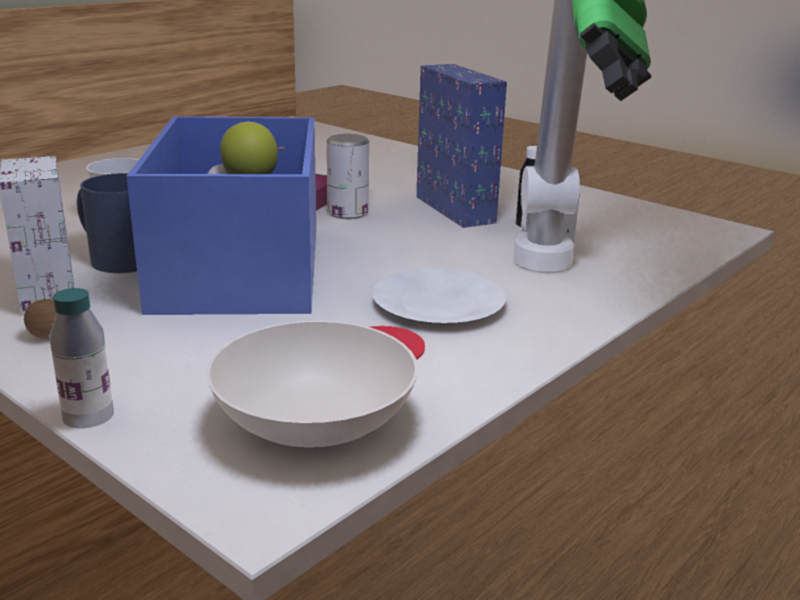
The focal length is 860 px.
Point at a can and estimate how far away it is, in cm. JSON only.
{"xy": [347, 176], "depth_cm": 131.8}
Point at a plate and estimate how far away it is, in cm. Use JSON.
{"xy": [439, 295], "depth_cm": 108.1}
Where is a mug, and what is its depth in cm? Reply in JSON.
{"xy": [107, 222], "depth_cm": 110.2}
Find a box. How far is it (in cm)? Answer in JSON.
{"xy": [460, 143], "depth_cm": 129.1}
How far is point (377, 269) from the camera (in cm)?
116.5
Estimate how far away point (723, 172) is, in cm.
502.7
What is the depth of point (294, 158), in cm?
125.0
